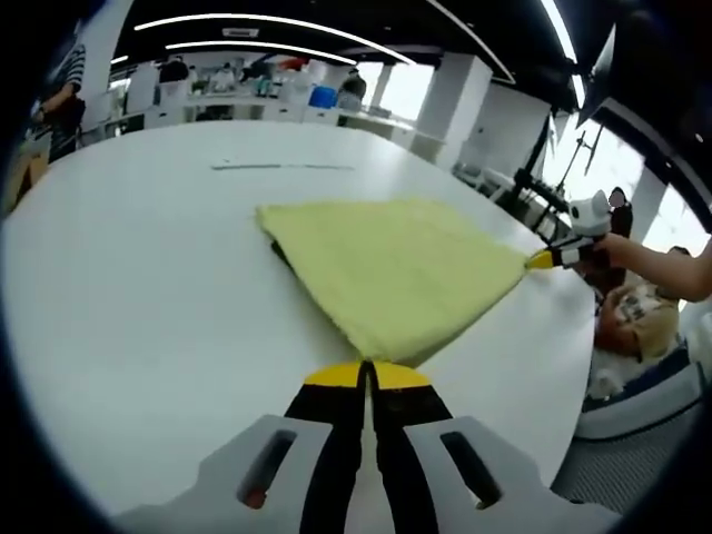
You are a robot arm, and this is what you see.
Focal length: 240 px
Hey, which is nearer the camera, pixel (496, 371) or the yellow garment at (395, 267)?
pixel (496, 371)
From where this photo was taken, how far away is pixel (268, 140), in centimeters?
51.2 cm
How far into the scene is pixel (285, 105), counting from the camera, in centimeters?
177.0 cm
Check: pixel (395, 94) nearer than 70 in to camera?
no
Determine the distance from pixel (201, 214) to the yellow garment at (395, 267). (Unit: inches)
8.9 in
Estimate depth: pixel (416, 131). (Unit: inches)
110.5 in
